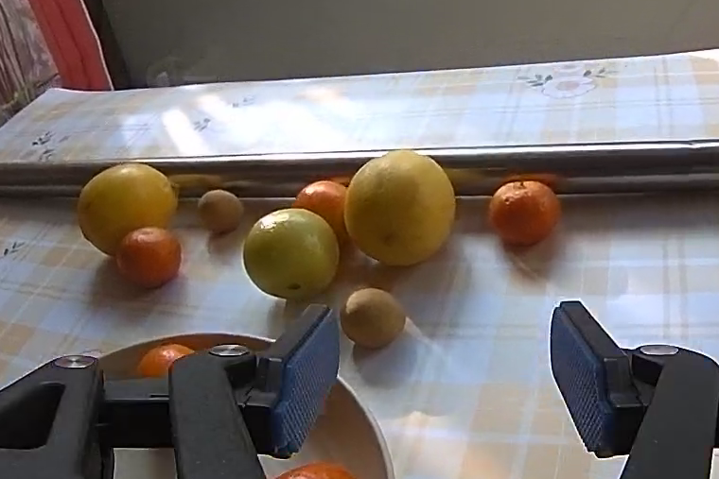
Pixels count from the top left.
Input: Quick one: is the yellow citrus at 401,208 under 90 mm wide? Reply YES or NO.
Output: YES
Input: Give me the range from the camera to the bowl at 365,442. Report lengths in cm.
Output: Depth: 24.5 cm.
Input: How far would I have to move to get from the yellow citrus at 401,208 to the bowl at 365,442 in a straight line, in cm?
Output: Just about 12.4 cm.
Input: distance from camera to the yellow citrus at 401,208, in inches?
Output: Roughly 13.4 in.
